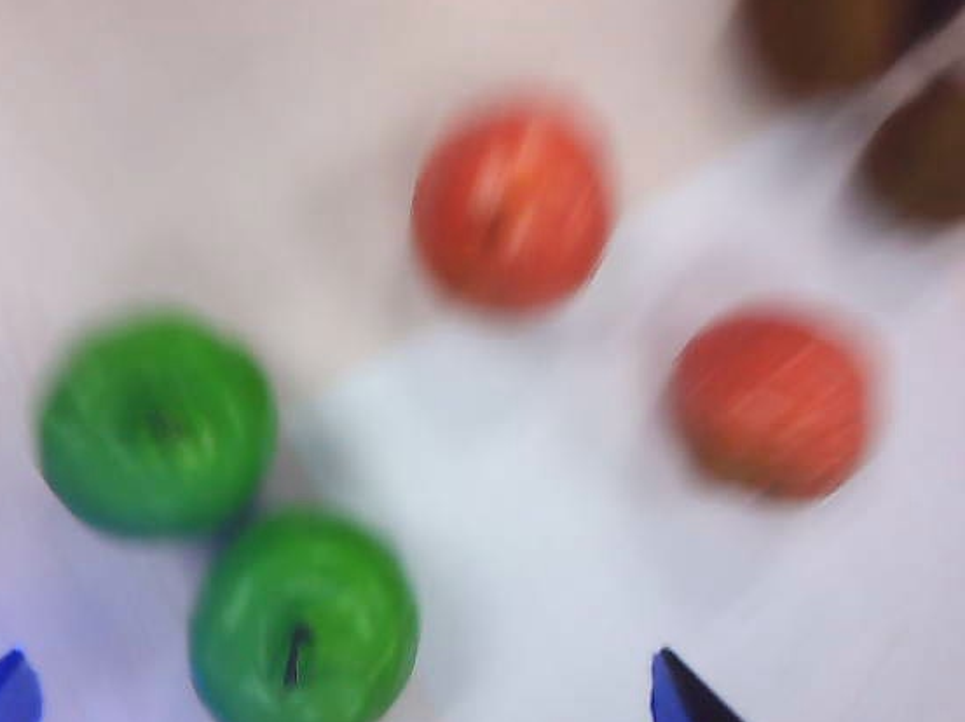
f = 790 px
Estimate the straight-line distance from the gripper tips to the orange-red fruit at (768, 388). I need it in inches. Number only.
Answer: 9.1
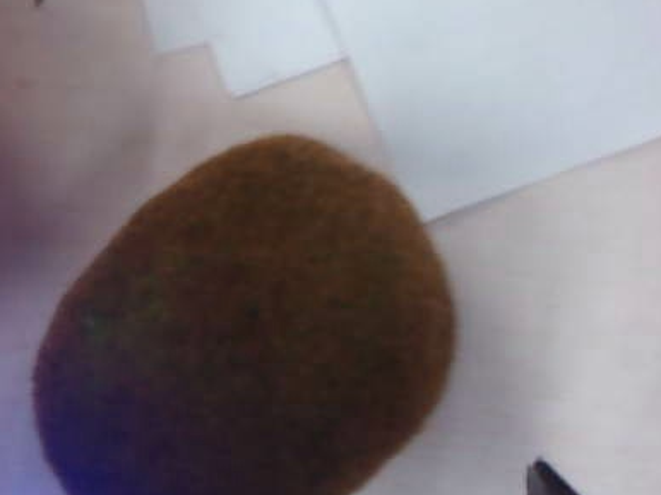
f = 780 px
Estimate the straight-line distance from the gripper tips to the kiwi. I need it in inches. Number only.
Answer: 0.6
